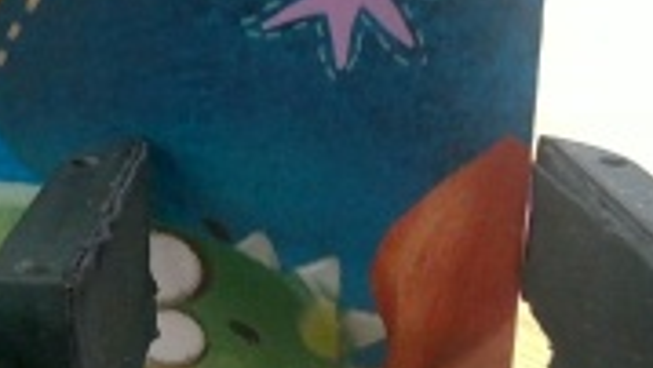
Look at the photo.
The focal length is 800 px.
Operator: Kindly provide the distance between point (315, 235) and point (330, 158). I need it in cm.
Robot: roughly 1.2 cm
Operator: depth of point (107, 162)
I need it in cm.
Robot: Roughly 9.2 cm.
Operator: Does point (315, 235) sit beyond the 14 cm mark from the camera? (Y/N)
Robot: N
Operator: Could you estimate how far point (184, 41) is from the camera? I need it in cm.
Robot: Around 9.5 cm.
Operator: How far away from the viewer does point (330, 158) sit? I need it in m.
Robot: Close to 0.100 m.
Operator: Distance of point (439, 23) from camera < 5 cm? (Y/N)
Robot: N
